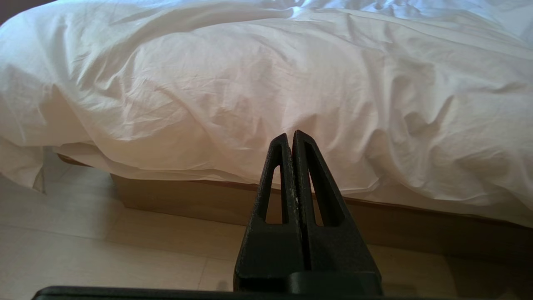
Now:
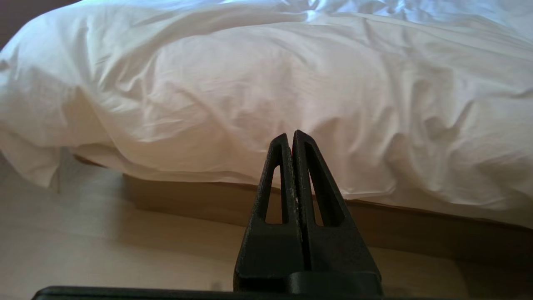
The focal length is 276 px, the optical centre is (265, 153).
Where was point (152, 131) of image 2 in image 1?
[131, 130]
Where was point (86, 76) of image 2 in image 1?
[64, 75]
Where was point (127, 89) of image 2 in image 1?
[106, 87]
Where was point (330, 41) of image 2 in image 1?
[311, 38]
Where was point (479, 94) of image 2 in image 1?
[459, 89]
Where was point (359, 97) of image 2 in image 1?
[338, 93]
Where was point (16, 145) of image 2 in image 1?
out of view
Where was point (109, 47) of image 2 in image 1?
[88, 45]
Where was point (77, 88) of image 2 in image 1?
[54, 86]
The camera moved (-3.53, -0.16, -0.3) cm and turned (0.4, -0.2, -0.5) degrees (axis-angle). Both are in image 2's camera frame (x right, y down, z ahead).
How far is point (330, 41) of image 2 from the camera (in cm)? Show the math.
Same point in image 1: (311, 38)
Lens distortion: small
With the camera's turn undone = (311, 38) rotated by (-0.4, 0.2, 0.5) degrees = (313, 41)
Parallax in x = 313 - 330 = -17 px
Pixels from centre = 313 - 265 = 48 px
Depth = (focal length * move right - pixels from centre * move ahead) / parallax = (276 * (-3.53) - 48 * (-0.3)) / (-17) = (-974.28 - (-14.4)) / (-17) = -959.88 / (-17) = 56.5 cm
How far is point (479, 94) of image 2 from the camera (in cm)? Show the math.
Same point in image 1: (459, 89)
Lens distortion: small
With the camera's turn undone = (459, 89) rotated by (-0.4, 0.2, 0.5) degrees = (461, 93)
Parallax in x = 461 - 479 = -18 px
Pixels from centre = 461 - 265 = 196 px
Depth = (focal length * move right - pixels from centre * move ahead) / parallax = (276 * (-3.53) - 196 * (-0.3)) / (-18) = (-974.28 - (-58.8)) / (-18) = -915.48 / (-18) = 50.9 cm
